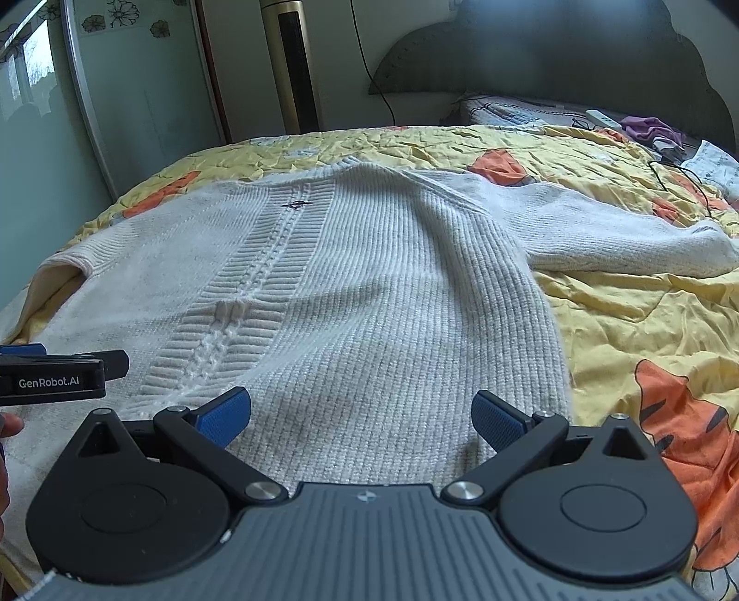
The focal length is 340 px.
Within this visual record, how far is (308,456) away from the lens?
164mm

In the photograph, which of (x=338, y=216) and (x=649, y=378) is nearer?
(x=649, y=378)

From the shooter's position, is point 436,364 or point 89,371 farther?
point 436,364

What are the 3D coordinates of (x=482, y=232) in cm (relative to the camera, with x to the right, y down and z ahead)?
(9.7, -6.4, 26.8)

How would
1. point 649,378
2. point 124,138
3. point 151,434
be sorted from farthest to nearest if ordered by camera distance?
point 124,138 → point 649,378 → point 151,434

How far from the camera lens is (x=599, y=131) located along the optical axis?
2.038 ft

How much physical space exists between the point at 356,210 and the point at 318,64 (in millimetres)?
1253

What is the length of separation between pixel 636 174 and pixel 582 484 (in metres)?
0.648

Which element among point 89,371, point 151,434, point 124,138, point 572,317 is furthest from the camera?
point 124,138

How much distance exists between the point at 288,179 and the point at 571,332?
1.321 ft

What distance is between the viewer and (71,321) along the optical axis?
276 millimetres

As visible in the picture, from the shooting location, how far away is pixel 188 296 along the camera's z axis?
279 mm

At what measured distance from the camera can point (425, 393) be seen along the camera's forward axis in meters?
0.187

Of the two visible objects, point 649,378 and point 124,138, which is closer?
point 649,378

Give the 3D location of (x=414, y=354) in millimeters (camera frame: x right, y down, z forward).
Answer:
(30, 27, 208)

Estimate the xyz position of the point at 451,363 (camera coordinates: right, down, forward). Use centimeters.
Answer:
(5.2, 3.2, 20.1)

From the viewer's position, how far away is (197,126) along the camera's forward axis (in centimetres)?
127.5

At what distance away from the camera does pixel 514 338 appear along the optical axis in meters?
0.191

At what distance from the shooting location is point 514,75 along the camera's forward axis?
113.5 cm

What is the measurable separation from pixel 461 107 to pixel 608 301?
1.203 m

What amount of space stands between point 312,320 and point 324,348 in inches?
1.43

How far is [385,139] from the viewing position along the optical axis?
0.620 m

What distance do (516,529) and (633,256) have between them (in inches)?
12.46
